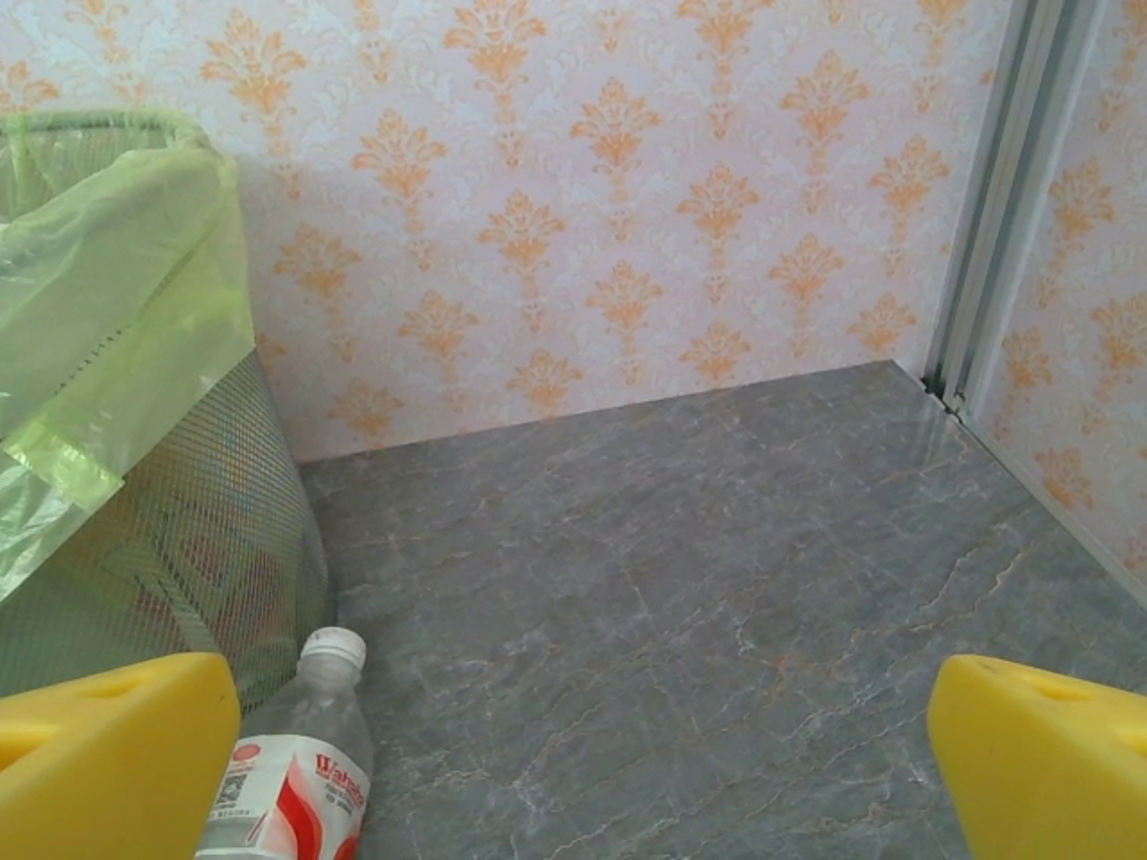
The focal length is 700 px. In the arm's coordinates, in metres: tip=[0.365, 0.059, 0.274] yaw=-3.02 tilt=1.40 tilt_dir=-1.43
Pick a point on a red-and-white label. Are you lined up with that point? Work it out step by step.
Red-and-white label: pixel (300, 792)
Spot straight below the gripper: below the picture
Gap right in the picture ~ -0.139 m
Gap up in the picture ~ 0.089 m
Picture right, in the arm's axes = (cos(yaw), sin(yaw)) = (cos(-3.02), sin(-3.02)) = (-0.993, -0.121)
Picture up, in the arm's axes = (-sin(yaw), cos(yaw)) = (0.121, -0.993)
Move = gap right * picture right + gap up * picture up = -0.139 * (-0.993, -0.121) + 0.089 * (0.121, -0.993) = (0.149, -0.072) m
Goal = tip + move = (0.365, 0.059) + (0.149, -0.072) = (0.514, -0.013) m
Length of the move = sqrt(0.149**2 + (-0.072)**2) = 0.165 m
Lined up (within 0.02 m)? 0.165 >= 0.02, so no
